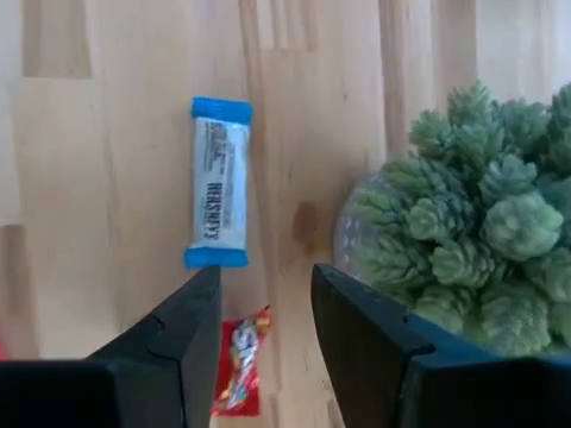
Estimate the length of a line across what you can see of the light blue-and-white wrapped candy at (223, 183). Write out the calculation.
Physical size ≈ 2.9 cm
Edge pixels: (191, 182), (246, 184)
Size in pixels = √((246 − 191)² + (184 − 182)²) = 55 px
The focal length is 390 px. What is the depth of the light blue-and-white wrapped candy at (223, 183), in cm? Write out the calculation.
Depth = focal length × physical size ÷ size in pixels = 390 × 2.9 ÷ 55 = 20.6 cm
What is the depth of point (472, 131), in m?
0.159
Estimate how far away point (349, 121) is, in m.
0.248
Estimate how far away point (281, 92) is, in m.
0.231
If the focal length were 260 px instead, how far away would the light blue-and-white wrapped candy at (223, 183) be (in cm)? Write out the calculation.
Depth = focal length × physical size ÷ size in pixels = 260 × 2.9 ÷ 55 = 13.7 cm
